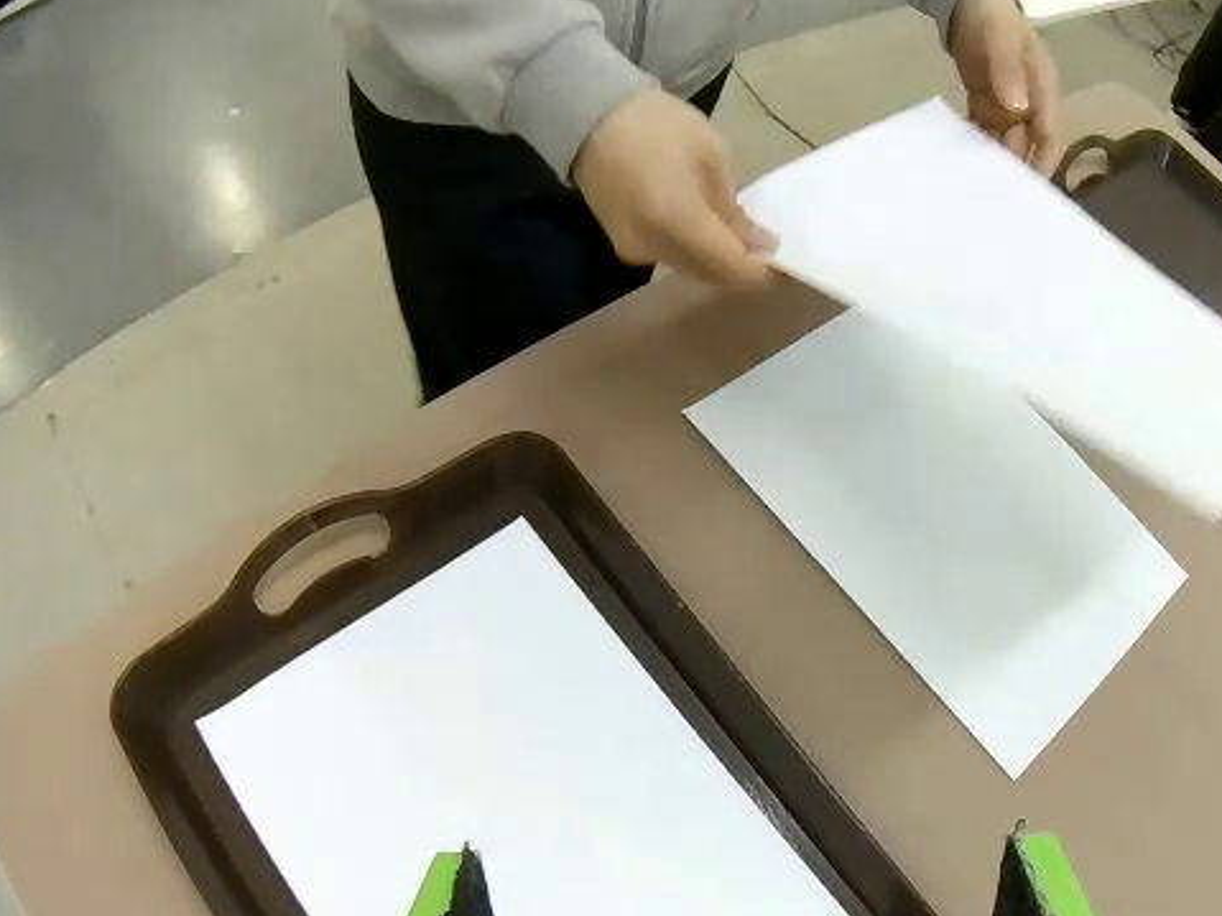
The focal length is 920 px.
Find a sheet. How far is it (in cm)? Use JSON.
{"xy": [957, 519], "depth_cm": 56.6}
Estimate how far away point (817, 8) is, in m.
2.27
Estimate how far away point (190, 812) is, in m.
0.41
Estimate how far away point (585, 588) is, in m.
0.50
